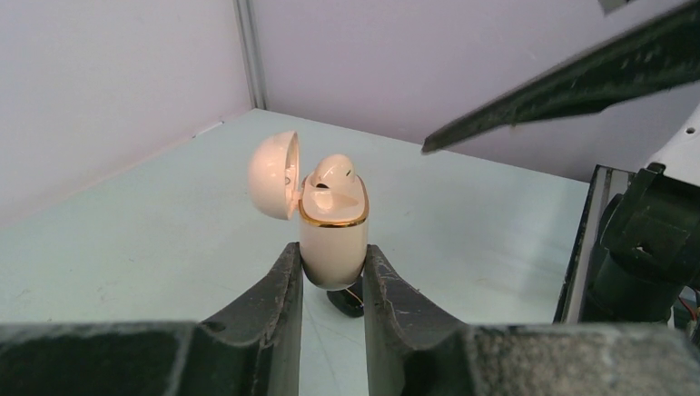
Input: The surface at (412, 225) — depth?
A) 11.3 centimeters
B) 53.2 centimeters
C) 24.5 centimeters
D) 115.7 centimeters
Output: B
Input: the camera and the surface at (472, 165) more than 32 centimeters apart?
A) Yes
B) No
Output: A
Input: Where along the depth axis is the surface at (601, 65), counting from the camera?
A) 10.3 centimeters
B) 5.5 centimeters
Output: A
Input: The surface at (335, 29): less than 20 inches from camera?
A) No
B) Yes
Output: A
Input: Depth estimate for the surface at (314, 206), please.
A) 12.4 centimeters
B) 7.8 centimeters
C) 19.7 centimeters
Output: A
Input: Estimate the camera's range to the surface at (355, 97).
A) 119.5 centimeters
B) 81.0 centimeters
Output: B
